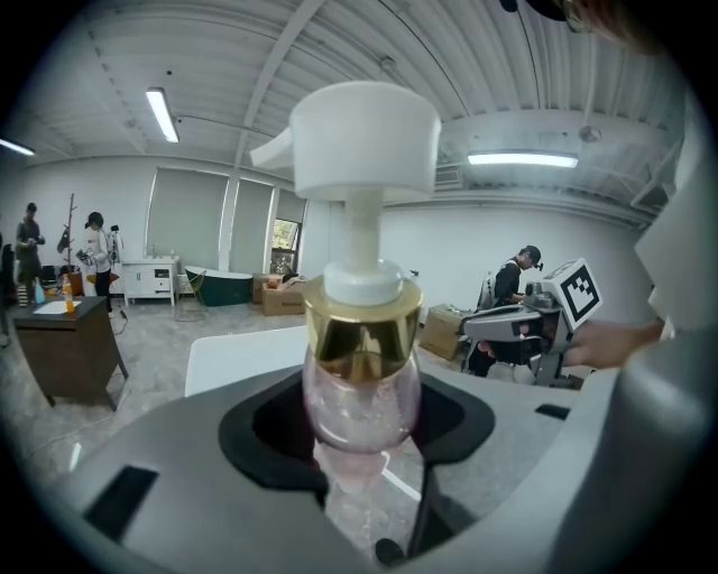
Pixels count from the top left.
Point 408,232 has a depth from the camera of 3.75 m.
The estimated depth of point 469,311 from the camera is 2.67 m.
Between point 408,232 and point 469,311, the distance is 2.14 m.
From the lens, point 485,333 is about 0.20 m away.
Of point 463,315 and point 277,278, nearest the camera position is point 463,315.
